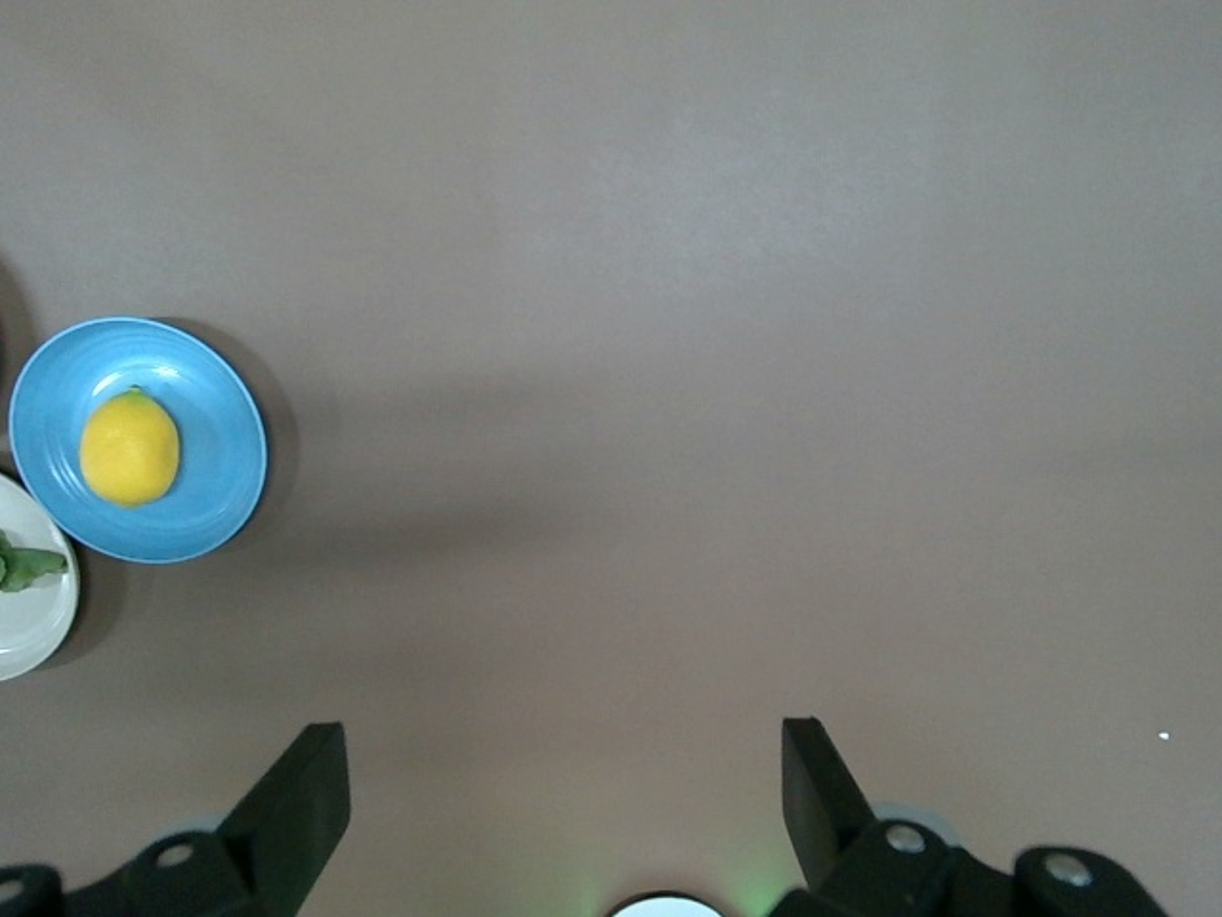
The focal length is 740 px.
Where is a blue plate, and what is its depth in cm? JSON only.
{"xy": [90, 362], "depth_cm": 57.6}
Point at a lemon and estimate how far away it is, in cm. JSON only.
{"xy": [128, 440], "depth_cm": 53.3}
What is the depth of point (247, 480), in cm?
59.2
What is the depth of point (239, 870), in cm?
10.7
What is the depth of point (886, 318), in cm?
58.3
